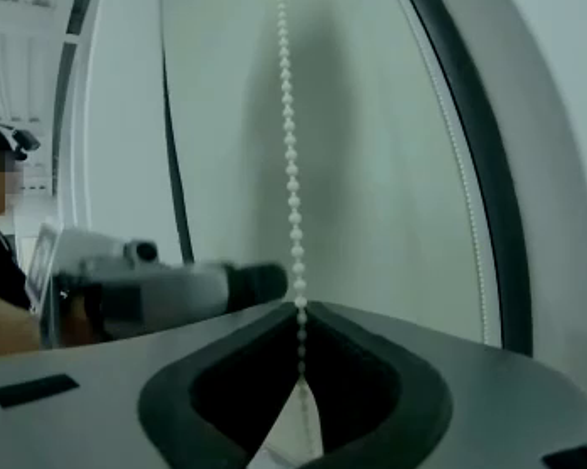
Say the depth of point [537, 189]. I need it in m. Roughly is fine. 0.22 metres, roughly.
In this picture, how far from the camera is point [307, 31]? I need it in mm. Looks like 367 millimetres.
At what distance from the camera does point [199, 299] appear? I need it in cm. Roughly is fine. Point [199, 299] sits about 12 centimetres away.
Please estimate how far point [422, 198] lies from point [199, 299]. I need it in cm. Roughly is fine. About 32 centimetres, straight-line.
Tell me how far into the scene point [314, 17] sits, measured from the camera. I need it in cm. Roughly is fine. Approximately 35 centimetres.
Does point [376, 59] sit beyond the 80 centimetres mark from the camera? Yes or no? no
